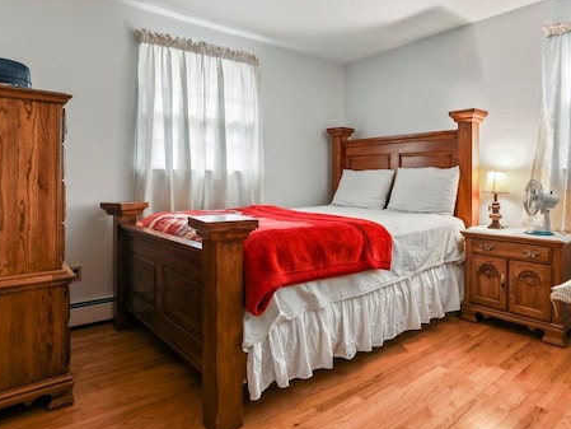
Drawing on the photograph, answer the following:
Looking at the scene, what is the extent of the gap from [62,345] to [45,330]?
0.11 metres

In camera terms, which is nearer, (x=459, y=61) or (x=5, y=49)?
(x=5, y=49)

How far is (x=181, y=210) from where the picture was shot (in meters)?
3.36

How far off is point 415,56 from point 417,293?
2.45 metres

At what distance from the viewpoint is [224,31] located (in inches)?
141

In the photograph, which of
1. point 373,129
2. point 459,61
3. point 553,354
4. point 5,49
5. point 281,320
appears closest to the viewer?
point 281,320

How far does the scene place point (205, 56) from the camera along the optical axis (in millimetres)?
3408

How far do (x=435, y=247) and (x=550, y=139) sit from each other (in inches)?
47.8

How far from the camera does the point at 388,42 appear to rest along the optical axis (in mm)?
3735

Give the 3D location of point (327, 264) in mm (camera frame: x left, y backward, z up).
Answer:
(-228, -2008, -257)

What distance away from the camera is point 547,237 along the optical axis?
2414 millimetres

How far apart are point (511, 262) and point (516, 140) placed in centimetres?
106

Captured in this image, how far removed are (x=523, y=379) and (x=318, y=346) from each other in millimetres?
1118

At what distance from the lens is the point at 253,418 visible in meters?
1.80

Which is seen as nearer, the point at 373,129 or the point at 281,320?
the point at 281,320

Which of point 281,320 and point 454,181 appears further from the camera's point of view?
point 454,181

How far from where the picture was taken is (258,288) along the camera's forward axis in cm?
171

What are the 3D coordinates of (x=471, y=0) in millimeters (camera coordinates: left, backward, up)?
(-1455, -2774, 1675)

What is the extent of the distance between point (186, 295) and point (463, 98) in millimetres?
2872

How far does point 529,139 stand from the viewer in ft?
9.30

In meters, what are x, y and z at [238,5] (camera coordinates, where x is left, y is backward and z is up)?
(0.37, -3.08, 1.69)

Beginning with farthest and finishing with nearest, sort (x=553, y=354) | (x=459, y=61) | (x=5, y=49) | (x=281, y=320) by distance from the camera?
(x=459, y=61) > (x=5, y=49) > (x=553, y=354) > (x=281, y=320)

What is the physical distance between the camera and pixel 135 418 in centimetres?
187
